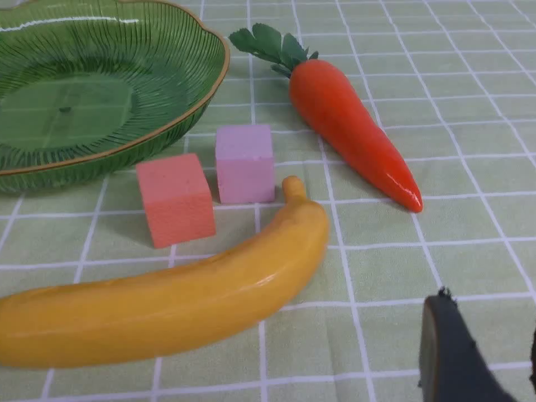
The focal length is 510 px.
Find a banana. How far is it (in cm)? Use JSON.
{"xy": [152, 314], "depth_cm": 22.4}
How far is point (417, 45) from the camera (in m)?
0.479
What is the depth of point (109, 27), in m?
0.437
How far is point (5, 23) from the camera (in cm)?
42.2
